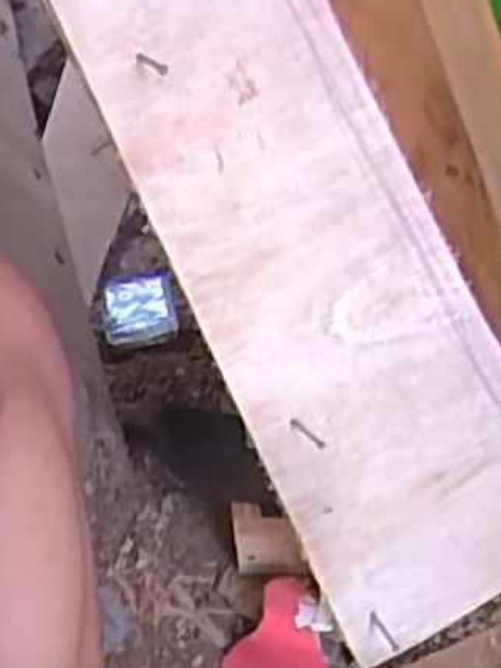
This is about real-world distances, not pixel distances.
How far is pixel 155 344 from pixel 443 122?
0.365m

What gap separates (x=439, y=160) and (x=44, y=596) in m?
0.380

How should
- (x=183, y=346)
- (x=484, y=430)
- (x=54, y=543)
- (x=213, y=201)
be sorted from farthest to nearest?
(x=183, y=346) > (x=484, y=430) > (x=213, y=201) > (x=54, y=543)

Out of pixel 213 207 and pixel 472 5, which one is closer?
pixel 213 207

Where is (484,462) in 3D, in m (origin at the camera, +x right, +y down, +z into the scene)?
(0.138, 0.076, 0.586)

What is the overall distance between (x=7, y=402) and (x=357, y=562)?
0.864ft

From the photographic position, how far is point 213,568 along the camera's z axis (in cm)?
67.8

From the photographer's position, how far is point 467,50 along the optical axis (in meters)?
0.614

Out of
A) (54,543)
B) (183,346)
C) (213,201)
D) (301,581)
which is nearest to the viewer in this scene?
(54,543)

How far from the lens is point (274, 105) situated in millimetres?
453

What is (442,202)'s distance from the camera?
0.674 m

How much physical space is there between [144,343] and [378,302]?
40.6 centimetres

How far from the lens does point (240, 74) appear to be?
44.3 cm

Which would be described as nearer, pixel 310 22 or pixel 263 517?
pixel 310 22

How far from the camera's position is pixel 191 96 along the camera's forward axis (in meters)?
0.446

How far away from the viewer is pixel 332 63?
1.512 ft

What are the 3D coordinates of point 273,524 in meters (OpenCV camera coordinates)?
(0.015, 0.128, 0.661)

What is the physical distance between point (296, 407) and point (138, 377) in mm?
349

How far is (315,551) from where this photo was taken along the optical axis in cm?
56.8

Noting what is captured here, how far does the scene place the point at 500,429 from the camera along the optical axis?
0.574 meters

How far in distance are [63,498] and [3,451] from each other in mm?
36

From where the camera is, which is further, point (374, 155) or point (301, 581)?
point (301, 581)

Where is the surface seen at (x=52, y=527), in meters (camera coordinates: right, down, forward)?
(-0.084, 0.082, 0.417)
